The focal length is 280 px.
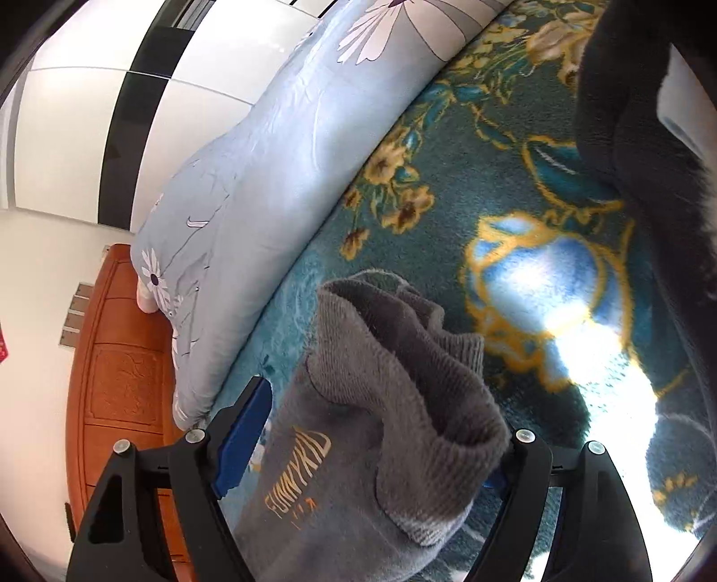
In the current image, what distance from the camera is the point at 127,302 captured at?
3.287ft

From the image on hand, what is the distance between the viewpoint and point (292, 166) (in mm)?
224

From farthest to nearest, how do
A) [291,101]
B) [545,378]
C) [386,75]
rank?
[291,101] > [386,75] > [545,378]

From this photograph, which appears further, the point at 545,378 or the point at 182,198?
the point at 182,198

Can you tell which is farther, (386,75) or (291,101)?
(291,101)

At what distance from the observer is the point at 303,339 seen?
23.8 centimetres

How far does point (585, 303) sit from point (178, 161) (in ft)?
5.669

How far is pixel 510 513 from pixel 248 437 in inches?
3.32

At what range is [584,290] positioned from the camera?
7.7 centimetres

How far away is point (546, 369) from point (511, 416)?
2.4cm

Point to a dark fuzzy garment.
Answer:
[649,134]

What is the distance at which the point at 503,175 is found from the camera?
0.110 metres

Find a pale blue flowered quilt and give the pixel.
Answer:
[251,169]

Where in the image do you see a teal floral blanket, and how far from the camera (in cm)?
(449,187), 13.7 cm

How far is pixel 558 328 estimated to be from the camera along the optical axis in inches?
3.30

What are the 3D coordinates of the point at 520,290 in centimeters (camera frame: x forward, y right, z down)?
(10.0, 6.7, -0.7)

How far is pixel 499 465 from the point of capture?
6.5 cm

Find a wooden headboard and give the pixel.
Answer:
(121, 366)

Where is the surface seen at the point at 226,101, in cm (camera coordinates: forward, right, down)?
(98.4, -66.5, -104.4)

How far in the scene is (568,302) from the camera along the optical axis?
3.21 inches

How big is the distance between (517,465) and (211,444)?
92 mm
